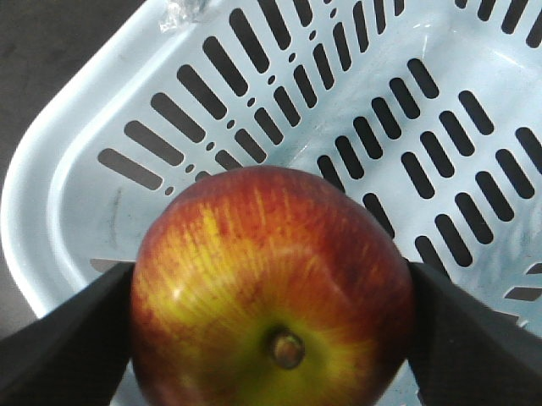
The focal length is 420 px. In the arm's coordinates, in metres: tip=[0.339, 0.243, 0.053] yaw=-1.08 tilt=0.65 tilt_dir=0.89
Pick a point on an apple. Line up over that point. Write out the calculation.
Apple: pixel (271, 244)
Spot straight below the gripper: (269, 301)
Offset right in the image ~ 0.009 m
Offset up in the image ~ 0.012 m
Image right, in the arm's axes = (cos(yaw), sin(yaw)) = (cos(-1.08), sin(-1.08)) = (0.471, -0.882)
Image up, in the arm's axes = (-sin(yaw), cos(yaw)) = (0.882, 0.471)
Move = offset right * image right + offset up * image up = 0.009 * (0.471, -0.882) + 0.012 * (0.882, 0.471) = (0.015, -0.002) m
New position = tip + move = (0.339, 0.243) + (0.015, -0.002) = (0.354, 0.241) m
Distance to move = sqrt(0.015**2 + (-0.002)**2) = 0.015 m
Lined up before moving (within 0.02 m)? 0.015 < 0.02, so yes
